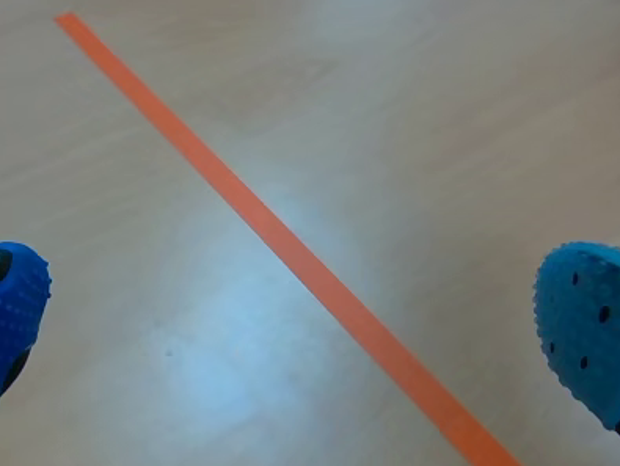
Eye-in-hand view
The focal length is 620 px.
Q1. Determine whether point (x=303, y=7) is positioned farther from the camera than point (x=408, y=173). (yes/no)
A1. yes

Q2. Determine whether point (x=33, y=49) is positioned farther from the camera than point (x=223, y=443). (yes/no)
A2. yes

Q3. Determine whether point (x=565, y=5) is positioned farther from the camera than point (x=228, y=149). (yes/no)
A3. yes

